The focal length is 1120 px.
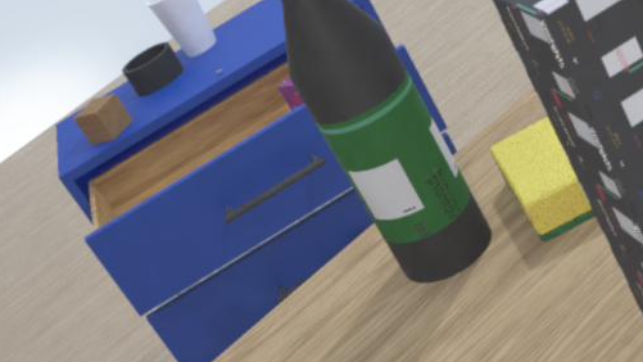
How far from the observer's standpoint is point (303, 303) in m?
0.912

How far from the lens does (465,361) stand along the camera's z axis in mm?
745

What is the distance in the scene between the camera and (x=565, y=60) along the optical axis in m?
0.463

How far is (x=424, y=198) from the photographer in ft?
2.649

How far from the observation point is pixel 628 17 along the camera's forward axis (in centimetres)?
46.3
